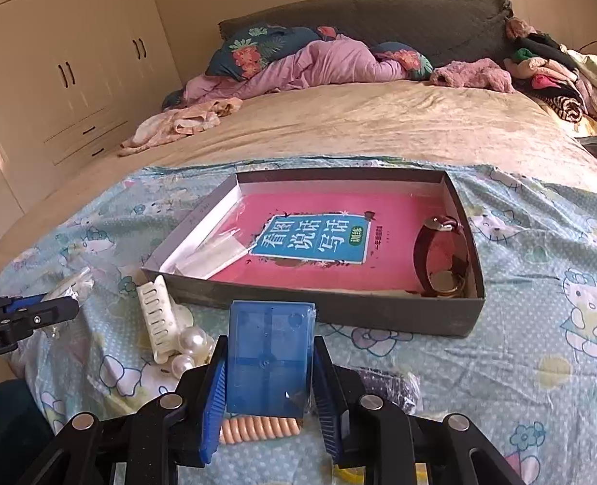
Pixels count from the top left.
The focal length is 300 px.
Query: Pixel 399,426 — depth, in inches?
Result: roughly 2.3 in
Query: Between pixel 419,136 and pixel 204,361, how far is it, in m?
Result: roughly 0.583 m
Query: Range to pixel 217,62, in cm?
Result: roughly 124.1 cm
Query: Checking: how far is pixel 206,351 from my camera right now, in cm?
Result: roughly 20.6 cm
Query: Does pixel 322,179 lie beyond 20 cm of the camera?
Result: yes
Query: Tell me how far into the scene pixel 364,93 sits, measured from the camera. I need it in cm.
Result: roughly 105.5 cm
